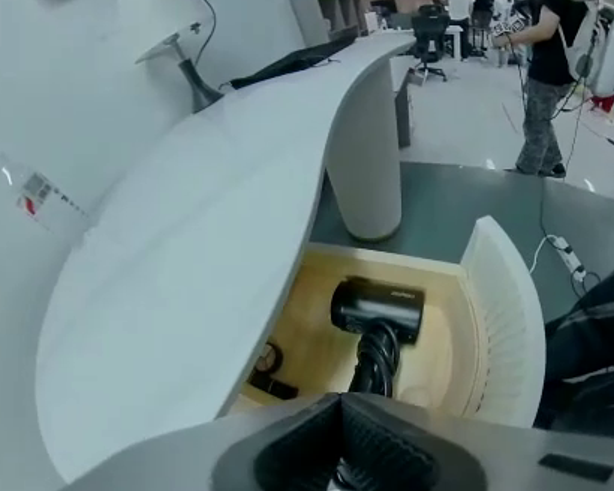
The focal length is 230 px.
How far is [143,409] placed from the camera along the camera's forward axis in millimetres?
109

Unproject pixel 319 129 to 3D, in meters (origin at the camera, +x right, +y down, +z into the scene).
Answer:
(0.011, -0.121, 0.229)

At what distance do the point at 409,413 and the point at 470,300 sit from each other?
0.186 m

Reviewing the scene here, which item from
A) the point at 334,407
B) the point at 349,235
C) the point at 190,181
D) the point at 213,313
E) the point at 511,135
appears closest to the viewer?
the point at 334,407

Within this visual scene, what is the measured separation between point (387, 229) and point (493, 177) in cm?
72.3

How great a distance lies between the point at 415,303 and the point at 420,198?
0.975 metres

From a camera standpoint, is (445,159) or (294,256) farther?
(445,159)

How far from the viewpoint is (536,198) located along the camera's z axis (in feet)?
2.698

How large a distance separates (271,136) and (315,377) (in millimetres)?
326

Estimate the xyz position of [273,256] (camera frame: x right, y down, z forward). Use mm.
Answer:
(-21, 7, 142)

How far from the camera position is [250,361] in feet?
0.355

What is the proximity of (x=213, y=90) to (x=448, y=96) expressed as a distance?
8.518 ft

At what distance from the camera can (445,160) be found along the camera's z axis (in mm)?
1408

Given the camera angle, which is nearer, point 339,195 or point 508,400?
point 508,400

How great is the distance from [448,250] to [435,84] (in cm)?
267.2

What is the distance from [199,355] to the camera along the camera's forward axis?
118mm

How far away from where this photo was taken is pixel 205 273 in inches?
6.15

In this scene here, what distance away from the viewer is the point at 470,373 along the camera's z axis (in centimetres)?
16.3

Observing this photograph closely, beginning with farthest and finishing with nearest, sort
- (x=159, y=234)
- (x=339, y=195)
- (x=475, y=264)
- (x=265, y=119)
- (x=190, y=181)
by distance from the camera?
(x=339, y=195) > (x=265, y=119) > (x=190, y=181) > (x=159, y=234) > (x=475, y=264)

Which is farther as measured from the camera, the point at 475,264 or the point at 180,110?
the point at 180,110

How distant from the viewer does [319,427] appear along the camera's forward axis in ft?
0.248

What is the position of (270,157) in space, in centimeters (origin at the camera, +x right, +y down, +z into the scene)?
(-3.7, -8.7, 22.4)

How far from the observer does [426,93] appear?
2.182 m
